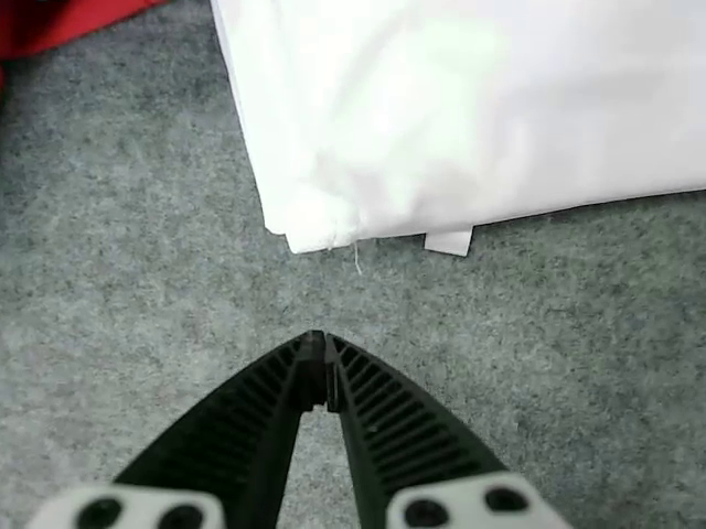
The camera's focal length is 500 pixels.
The spot at (x=678, y=94) appears at a camera distance of 15 cm.
Depth comparison of the spot at (x=398, y=447) and the spot at (x=568, y=360): the farther is the spot at (x=568, y=360).
In this image, the depth of the spot at (x=444, y=35) is roughly 15 cm.
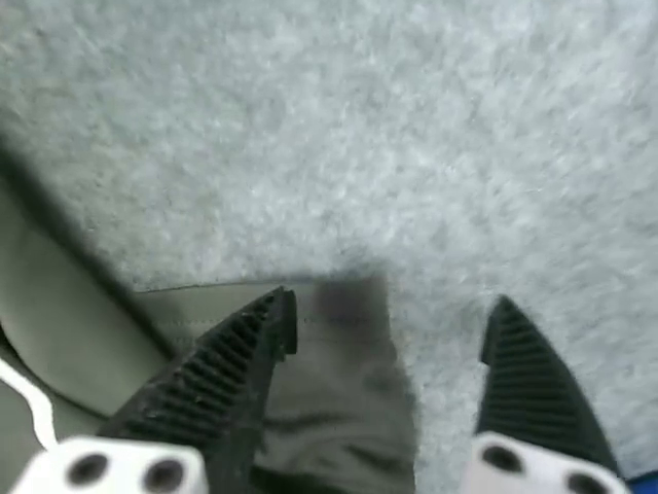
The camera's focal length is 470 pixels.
The spot at (x=29, y=176) appears at a camera distance of 14 cm.
Depth comparison of the spot at (x=332, y=357) and the spot at (x=215, y=182): the farther is the spot at (x=332, y=357).
In this image, the depth of the spot at (x=533, y=318) is roughly 15 cm.
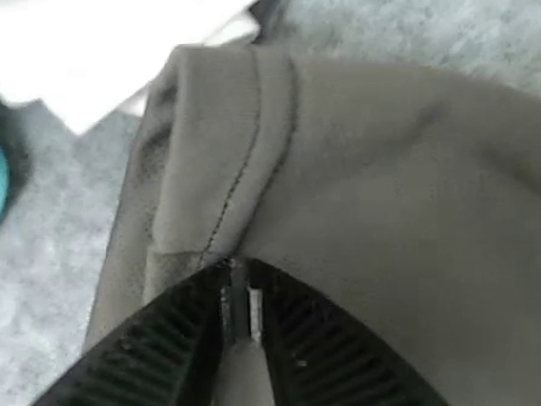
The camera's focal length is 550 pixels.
The spot at (x=161, y=257) appears at a camera distance of 11 cm.
In this image, the depth of the spot at (x=346, y=274) is roughly 12 cm.
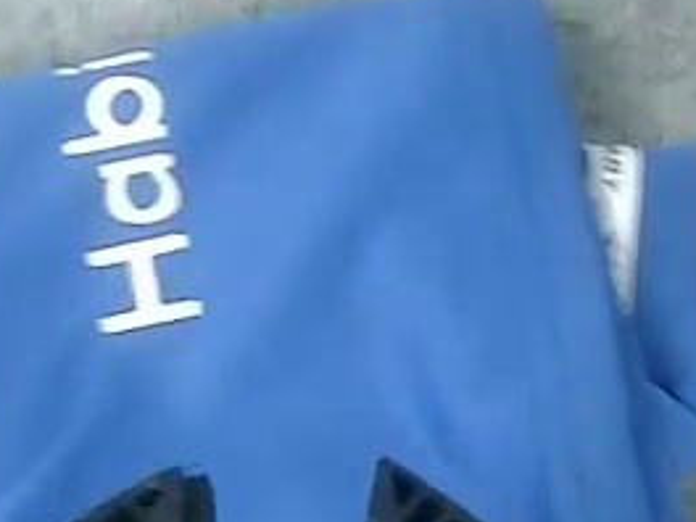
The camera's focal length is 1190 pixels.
The spot at (x=146, y=257) appears at a camera distance of 23 cm.
In this image, the depth of the spot at (x=465, y=125) is roughly 23 cm.
